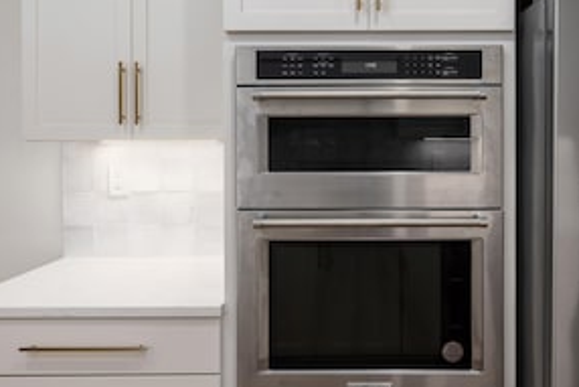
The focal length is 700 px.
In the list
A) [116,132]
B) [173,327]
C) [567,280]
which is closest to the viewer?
[567,280]

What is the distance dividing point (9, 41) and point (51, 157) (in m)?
0.49

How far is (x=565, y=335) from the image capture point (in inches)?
66.2

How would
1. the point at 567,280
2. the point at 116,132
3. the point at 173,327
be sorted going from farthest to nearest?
the point at 116,132, the point at 173,327, the point at 567,280

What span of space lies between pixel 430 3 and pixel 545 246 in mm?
727

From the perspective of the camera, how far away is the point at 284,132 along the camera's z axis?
6.38 ft

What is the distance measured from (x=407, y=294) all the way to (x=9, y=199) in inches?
67.9

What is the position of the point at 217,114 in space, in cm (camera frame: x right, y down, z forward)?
(-23, -26, 234)

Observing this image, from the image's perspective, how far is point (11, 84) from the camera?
286cm

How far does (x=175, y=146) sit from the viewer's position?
2.72 meters

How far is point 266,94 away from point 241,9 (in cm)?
25

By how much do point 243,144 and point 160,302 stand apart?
1.64 ft

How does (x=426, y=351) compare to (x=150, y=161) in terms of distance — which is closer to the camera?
(x=426, y=351)

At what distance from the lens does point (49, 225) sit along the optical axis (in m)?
2.85

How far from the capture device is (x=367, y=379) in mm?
1928

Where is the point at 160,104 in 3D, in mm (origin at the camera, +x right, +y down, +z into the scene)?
(-416, -297, 2360)

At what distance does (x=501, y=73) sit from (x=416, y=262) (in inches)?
22.3

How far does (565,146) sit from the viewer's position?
64.6 inches

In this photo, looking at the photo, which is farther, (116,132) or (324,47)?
(116,132)

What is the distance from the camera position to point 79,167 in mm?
2790

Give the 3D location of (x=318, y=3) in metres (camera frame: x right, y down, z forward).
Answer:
(0.08, -0.53, 1.92)

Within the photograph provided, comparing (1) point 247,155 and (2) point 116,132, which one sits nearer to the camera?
(1) point 247,155

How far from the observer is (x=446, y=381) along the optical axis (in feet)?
6.25
